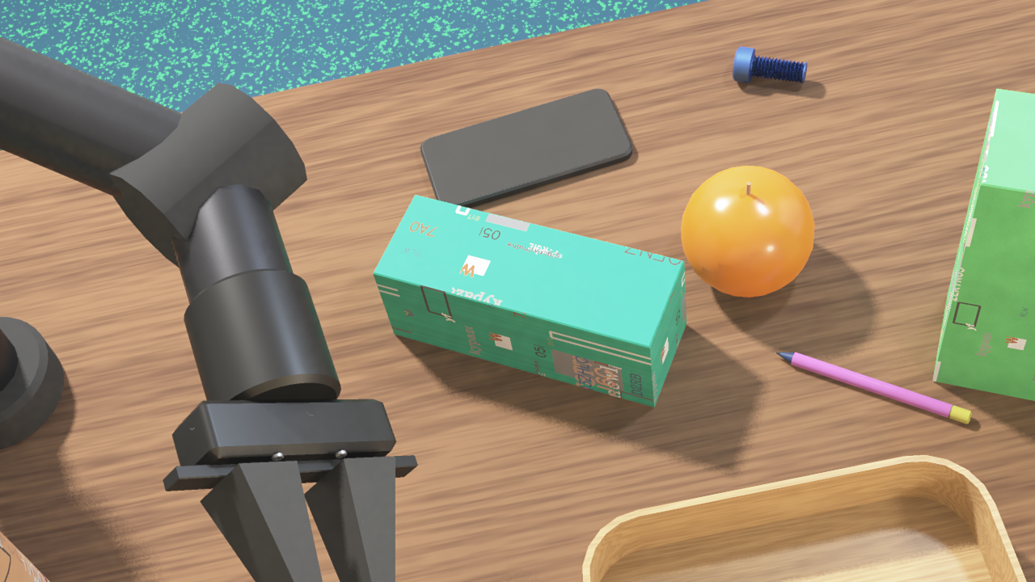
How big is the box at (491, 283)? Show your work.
True size ≈ 19.2 cm
Edge pixels: (383, 253), (681, 337)
Size in pixels = √((681 − 383)² + (337 − 253)²) = 310 px
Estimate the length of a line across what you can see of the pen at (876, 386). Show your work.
True size ≈ 12.0 cm
Edge pixels: (776, 353), (969, 417)
Size in pixels = √((969 − 776)² + (417 − 353)²) = 203 px
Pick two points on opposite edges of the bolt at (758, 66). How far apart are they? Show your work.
True size ≈ 5.1 cm
Edge pixels: (733, 63), (805, 73)
Size in pixels = √((805 − 733)² + (73 − 63)²) = 73 px
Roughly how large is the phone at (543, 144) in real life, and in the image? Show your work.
True size ≈ 14.1 cm
Edge pixels: (429, 179), (620, 121)
Size in pixels = √((620 − 429)² + (179 − 121)²) = 200 px
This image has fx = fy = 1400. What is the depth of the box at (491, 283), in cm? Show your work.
Depth = focal length × true size ÷ size in pixels = 1400 × 19.2 ÷ 310 = 86.7 cm
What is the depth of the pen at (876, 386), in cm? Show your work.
Depth = focal length × true size ÷ size in pixels = 1400 × 12.0 ÷ 203 = 82.8 cm
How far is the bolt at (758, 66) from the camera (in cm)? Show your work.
Depth = focal length × true size ÷ size in pixels = 1400 × 5.1 ÷ 73 = 97.8 cm
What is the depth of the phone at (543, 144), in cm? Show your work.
Depth = focal length × true size ÷ size in pixels = 1400 × 14.1 ÷ 200 = 98.7 cm
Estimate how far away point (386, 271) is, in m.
0.859
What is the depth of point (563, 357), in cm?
85.4
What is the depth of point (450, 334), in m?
0.886
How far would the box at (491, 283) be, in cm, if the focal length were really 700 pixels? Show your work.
Depth = focal length × true size ÷ size in pixels = 700 × 19.2 ÷ 310 = 43.4 cm
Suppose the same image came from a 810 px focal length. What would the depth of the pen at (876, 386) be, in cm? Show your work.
Depth = focal length × true size ÷ size in pixels = 810 × 12.0 ÷ 203 = 47.9 cm
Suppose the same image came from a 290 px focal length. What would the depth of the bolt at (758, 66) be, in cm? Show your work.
Depth = focal length × true size ÷ size in pixels = 290 × 5.1 ÷ 73 = 20.3 cm
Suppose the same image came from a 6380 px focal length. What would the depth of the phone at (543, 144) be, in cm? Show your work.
Depth = focal length × true size ÷ size in pixels = 6380 × 14.1 ÷ 200 = 449.8 cm
